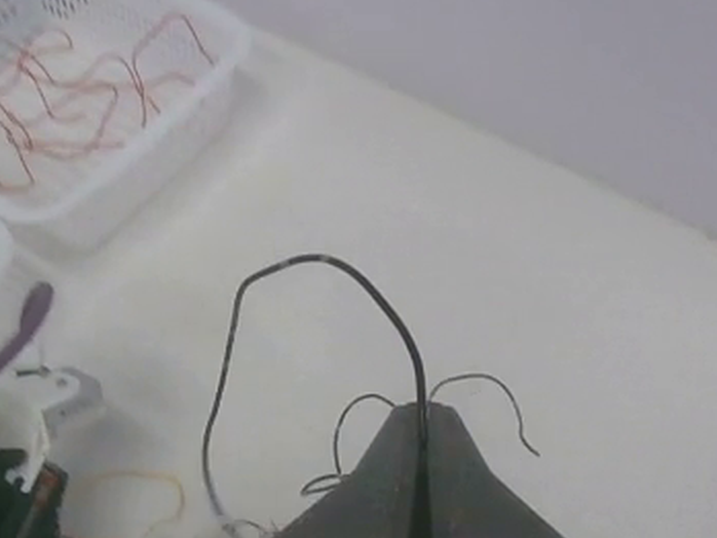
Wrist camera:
How far away from the viewer does pixel column 85, row 200 sit? (Unit: centimetres) -> 63 cm
the depth at pixel column 126, row 325? (Unit: centimetres) -> 68 cm
Is pixel column 354, row 116 nearer the camera than pixel column 711, row 346 is? Return a boolean. -> False
in the picture how much farther away pixel column 561, row 216 is than pixel column 701, row 395
(Unit: centimetres) -> 11 cm
